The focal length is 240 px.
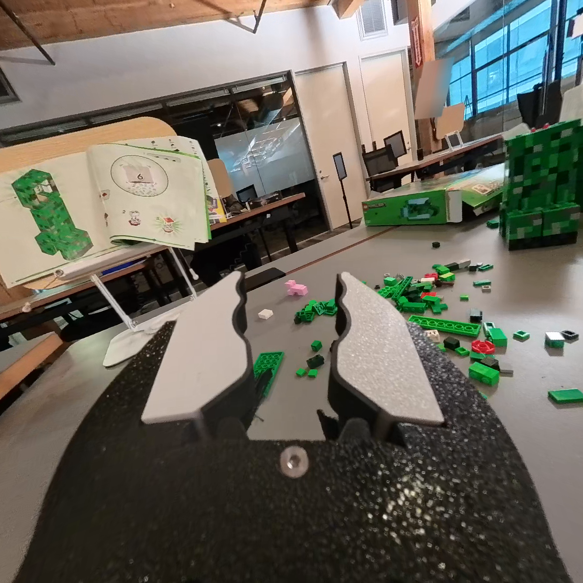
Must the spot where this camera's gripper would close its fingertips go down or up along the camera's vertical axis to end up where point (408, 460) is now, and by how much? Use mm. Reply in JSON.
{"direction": "down", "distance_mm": 44}

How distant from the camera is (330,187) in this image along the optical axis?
426.8 cm

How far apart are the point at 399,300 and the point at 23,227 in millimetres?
596

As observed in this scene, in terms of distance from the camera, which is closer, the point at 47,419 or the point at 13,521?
the point at 13,521

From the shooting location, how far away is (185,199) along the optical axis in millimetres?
446

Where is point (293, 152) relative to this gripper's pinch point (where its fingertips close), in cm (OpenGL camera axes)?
(3.1, 222.9, -378.9)

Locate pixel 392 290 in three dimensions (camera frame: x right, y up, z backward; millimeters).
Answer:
(139, 1, -335)

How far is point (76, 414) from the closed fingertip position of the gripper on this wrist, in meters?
0.367

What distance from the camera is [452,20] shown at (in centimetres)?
392.3

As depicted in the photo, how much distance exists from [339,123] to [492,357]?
483.1cm

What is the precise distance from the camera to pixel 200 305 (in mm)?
100

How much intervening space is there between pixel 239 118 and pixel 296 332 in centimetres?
417.3

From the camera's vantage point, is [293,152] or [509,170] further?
[293,152]

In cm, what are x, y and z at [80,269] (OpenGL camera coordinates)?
(-35.1, 3.7, -40.7)

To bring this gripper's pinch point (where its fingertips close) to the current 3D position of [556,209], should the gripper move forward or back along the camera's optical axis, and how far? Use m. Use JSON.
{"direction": "forward", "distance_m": 0.177}

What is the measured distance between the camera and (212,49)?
3159 mm

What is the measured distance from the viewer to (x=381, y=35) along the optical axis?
3.897 meters

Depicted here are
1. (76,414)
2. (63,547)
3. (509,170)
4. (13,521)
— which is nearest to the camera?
(63,547)

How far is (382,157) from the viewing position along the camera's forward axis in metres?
3.236

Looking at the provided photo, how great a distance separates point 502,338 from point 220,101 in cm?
435.1

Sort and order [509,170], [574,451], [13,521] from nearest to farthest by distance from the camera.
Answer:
1. [574,451]
2. [13,521]
3. [509,170]

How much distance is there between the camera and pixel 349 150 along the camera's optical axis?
167.15 inches

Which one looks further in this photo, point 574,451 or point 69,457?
point 574,451

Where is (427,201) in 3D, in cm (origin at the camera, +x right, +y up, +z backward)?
(31.4, 20.8, -56.3)

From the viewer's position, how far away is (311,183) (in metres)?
4.192

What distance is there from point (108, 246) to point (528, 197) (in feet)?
2.164

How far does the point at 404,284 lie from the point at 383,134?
5125mm
